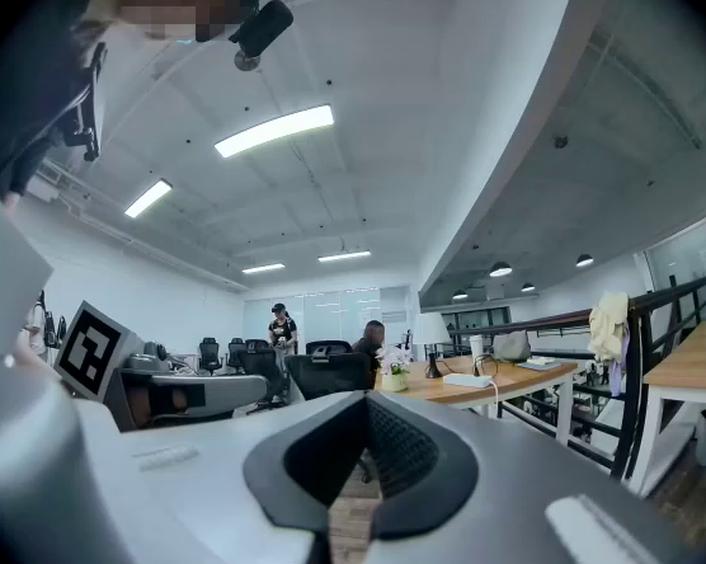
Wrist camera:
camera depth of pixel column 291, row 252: 526.7 centimeters
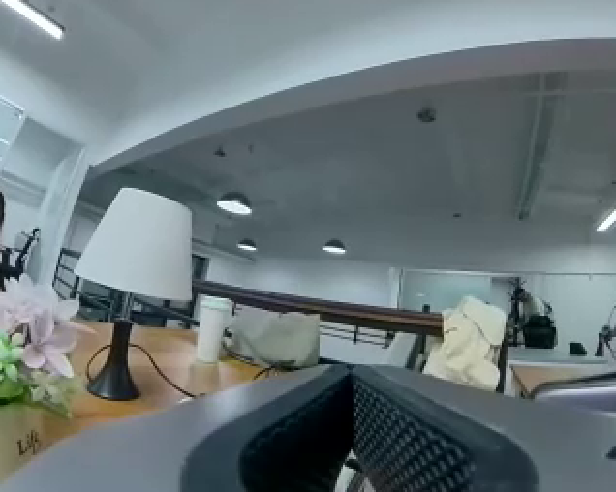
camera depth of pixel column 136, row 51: 311.6 centimeters
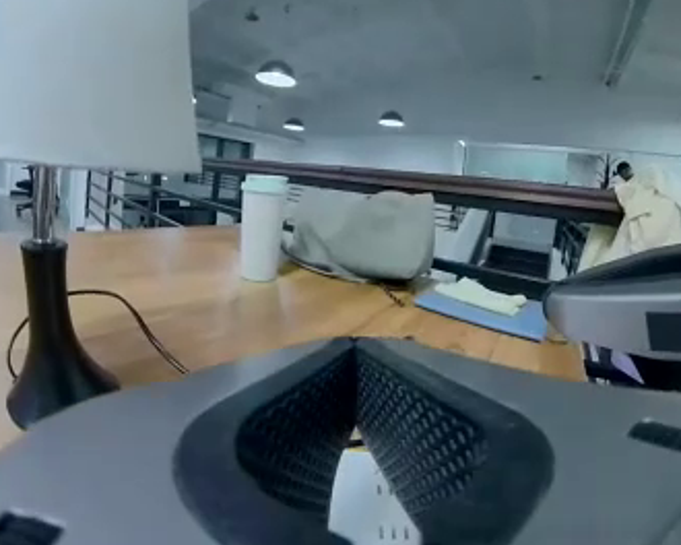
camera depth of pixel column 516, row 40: 293.2 centimeters
